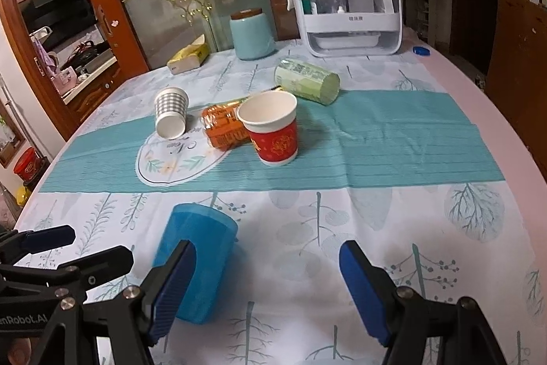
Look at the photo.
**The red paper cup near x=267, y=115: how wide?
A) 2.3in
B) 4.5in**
A

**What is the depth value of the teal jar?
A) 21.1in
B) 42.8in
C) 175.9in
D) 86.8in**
A

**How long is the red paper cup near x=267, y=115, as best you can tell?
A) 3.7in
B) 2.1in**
A

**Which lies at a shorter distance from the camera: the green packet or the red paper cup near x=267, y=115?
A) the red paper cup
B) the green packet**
A

